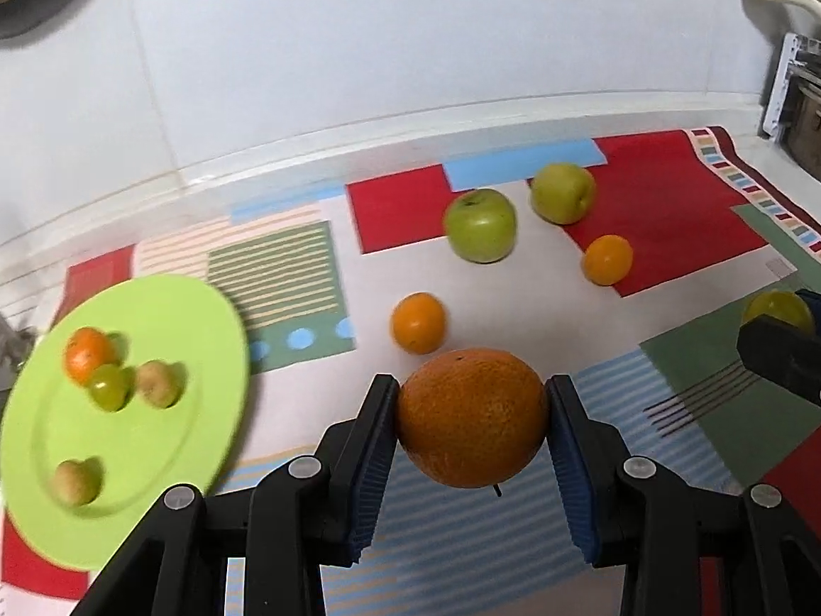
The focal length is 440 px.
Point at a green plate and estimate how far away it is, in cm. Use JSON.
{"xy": [174, 319], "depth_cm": 24.6}
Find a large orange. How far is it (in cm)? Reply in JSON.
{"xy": [474, 409], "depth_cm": 9.9}
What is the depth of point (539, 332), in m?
0.257
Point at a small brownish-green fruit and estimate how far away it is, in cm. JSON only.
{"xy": [158, 387], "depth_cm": 19.4}
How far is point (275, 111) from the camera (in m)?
0.317
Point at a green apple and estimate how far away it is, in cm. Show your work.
Pixel: (482, 217)
Endpoints: (443, 225), (516, 225)
Size in pixels = 516 − 443 = 73 px
True size ≈ 4.8 cm
Depth = focal length × true size ÷ size in pixels = 440 × 4.8 ÷ 73 = 28.9 cm
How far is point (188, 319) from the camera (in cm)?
24.4
